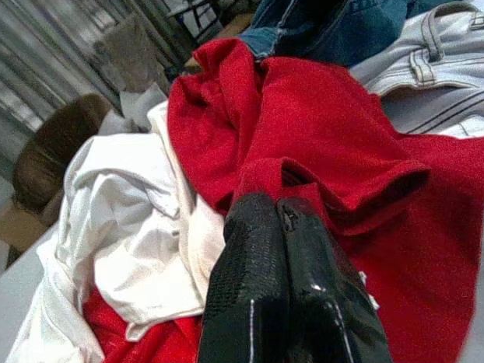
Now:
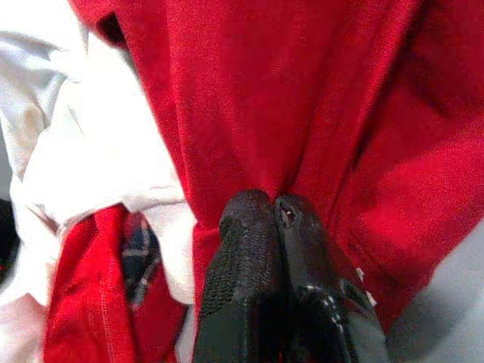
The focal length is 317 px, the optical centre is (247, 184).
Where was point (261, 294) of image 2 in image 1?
on the gripper
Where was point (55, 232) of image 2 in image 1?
[87, 319]
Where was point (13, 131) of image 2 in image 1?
[94, 234]
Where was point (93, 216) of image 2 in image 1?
[173, 319]
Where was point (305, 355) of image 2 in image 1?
on the gripper
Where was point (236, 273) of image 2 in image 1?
on the gripper
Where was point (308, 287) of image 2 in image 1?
on the gripper
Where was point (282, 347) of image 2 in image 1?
on the gripper
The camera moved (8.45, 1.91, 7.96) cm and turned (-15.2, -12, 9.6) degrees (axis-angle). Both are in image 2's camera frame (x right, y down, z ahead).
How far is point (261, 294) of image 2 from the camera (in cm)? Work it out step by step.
In image 1: it moves with the camera, so can't triangulate
Depth ≈ 5.7 cm
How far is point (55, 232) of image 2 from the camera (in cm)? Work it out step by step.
In image 1: (87, 319)
Lens distortion: small
Without the rotation = (87, 319) rotated by (15.2, 12, -9.6) degrees = (186, 238)
Parallax in x = 186 − 55 = 131 px
Pixels from centre = 186 − 247 = -61 px
Depth = (focal length × move right − pixels from centre × move ahead) / parallax = (317 × 8.45 − (-61) × 7.96) / 131 = (2678.65 − (-485.56)) / 131 = 3164.21 / 131 = 24.2 cm
